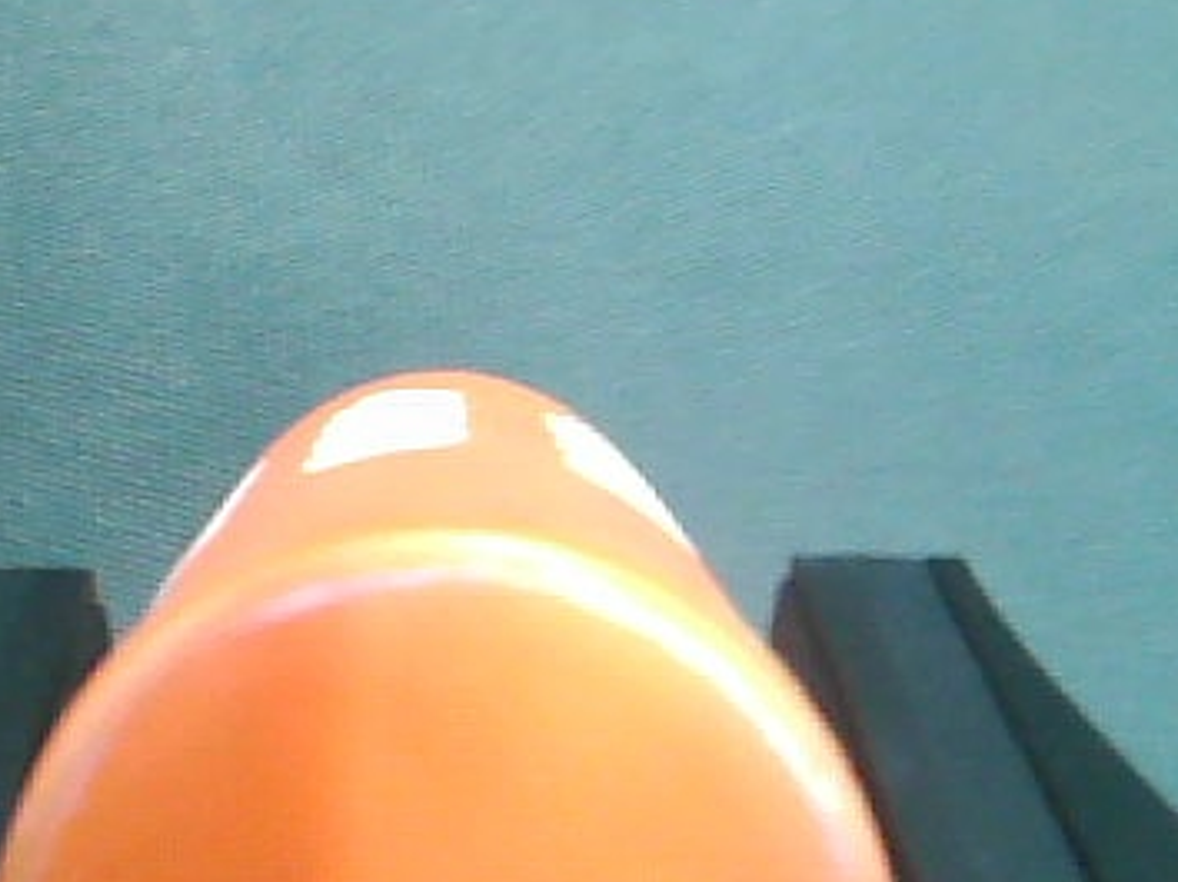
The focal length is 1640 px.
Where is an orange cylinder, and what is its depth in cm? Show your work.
Location: (444, 783)
Opposite edges: (61, 723), (823, 723)
Span in the image = 823 - 61 = 762 px
True span ≈ 3.9 cm
Distance from the camera = focal length * true span / span in the image = 1640 * 3.9 / 762 = 8.4 cm
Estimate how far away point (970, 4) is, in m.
0.317
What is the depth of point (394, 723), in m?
0.084
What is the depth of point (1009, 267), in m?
0.297
